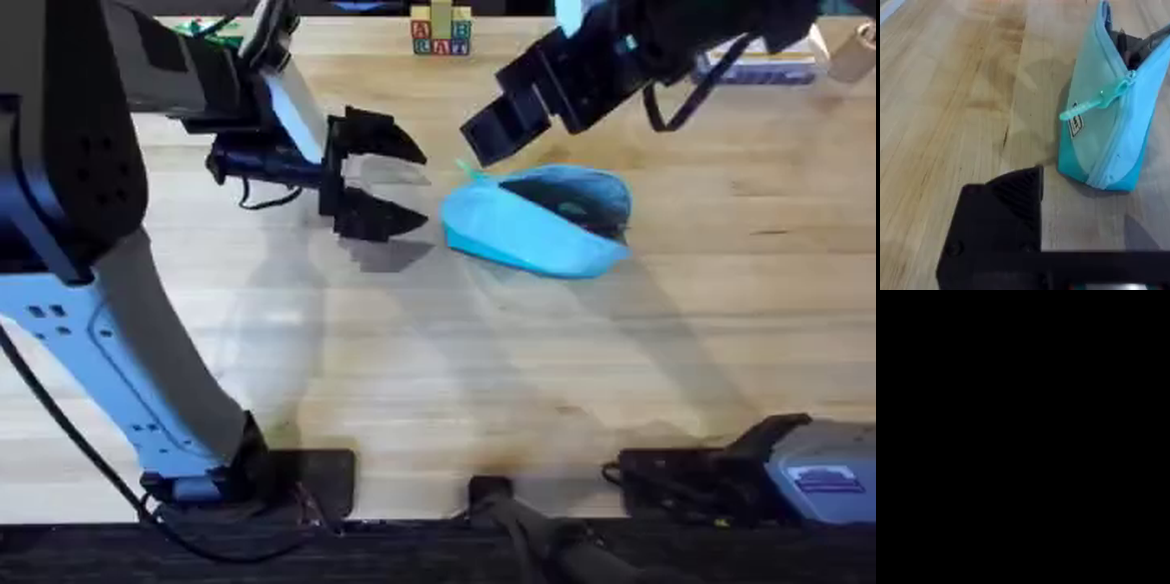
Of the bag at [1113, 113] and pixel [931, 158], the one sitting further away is pixel [931, 158].
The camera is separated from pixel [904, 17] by 41 centimetres.
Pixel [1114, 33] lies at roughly 37 centimetres from the camera.
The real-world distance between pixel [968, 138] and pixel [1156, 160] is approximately 20 centimetres.
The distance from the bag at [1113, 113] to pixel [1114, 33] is 19 centimetres.
